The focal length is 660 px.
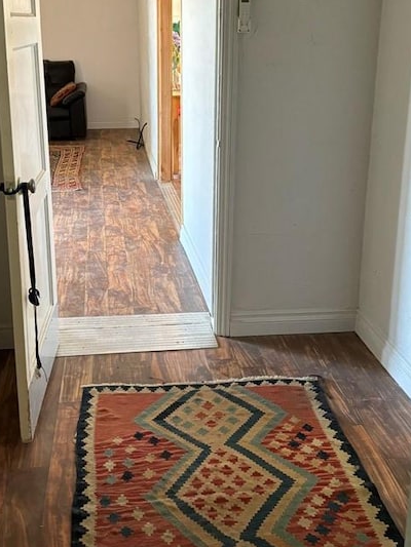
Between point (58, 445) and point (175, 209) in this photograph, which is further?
point (175, 209)

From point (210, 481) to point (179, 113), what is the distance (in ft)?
13.2

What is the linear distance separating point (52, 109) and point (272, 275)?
5129 mm

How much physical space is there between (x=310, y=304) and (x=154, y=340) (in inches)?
28.6

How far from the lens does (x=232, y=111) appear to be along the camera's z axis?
2.66m

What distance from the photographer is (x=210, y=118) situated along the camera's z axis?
3124 mm

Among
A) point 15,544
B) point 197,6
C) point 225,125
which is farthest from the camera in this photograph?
point 197,6

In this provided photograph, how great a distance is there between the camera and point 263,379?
8.75 ft

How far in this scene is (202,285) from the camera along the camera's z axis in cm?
344

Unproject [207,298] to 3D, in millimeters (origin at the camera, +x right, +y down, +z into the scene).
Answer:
(7, 120, 3306)

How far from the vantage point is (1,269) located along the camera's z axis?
2763 millimetres

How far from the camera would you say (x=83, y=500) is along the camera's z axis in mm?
2019

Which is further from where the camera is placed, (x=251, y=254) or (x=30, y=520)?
(x=251, y=254)

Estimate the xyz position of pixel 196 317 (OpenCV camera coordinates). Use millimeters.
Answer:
(-43, 208, 3172)

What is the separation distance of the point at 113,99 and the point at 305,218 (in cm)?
569

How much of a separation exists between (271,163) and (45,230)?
98cm

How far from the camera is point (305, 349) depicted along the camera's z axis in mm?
2923

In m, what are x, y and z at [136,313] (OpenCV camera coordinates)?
(-0.34, 0.19, 3.21)

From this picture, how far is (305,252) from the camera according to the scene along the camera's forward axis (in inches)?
116

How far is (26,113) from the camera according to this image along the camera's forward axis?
2.23m

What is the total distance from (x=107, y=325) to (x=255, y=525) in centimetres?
137

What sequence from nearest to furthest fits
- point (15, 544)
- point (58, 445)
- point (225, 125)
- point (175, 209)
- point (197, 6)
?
point (15, 544), point (58, 445), point (225, 125), point (197, 6), point (175, 209)

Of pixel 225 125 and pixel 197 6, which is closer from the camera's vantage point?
pixel 225 125
